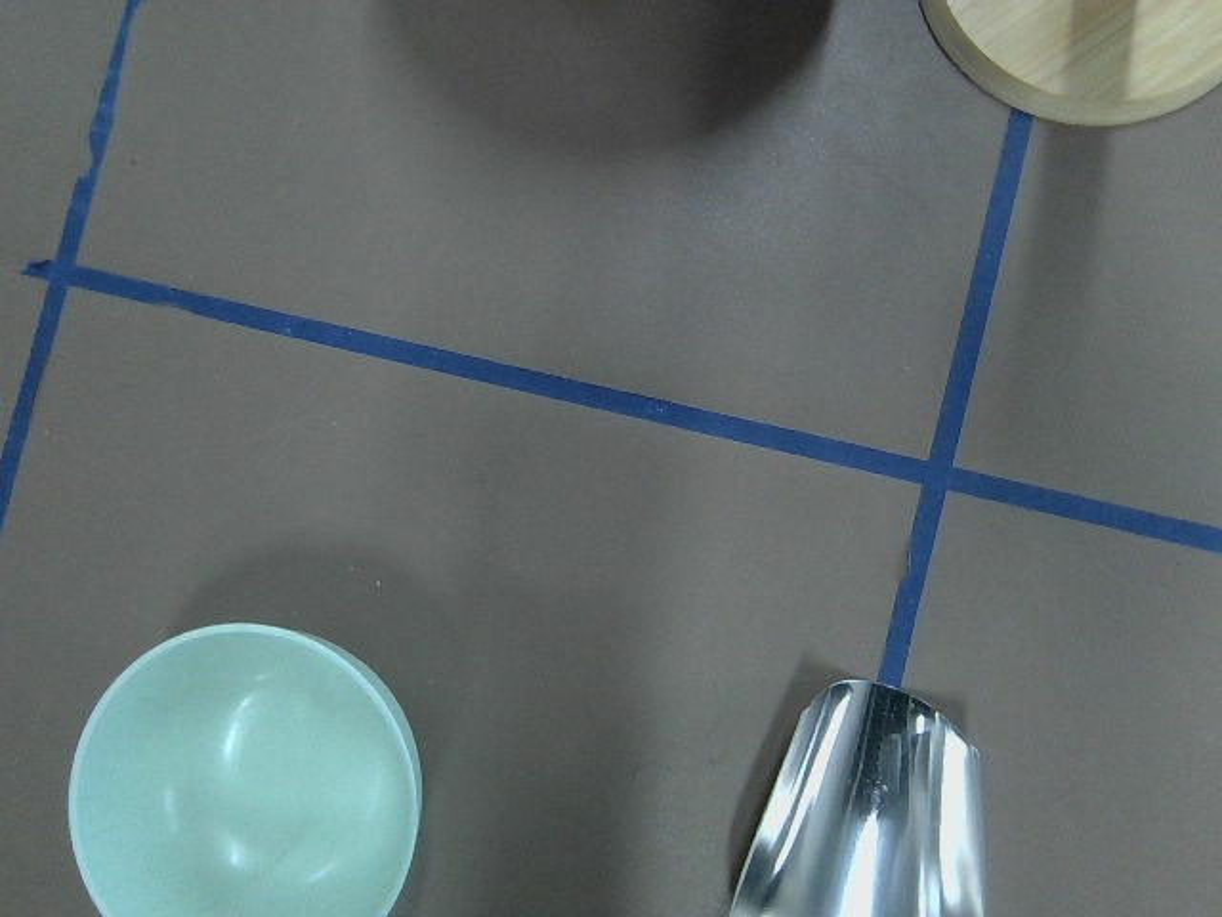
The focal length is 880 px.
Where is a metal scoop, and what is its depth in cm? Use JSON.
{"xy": [871, 831], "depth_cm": 34.4}
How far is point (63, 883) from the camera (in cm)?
39.3
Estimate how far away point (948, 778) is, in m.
0.348
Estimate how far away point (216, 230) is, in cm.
40.0
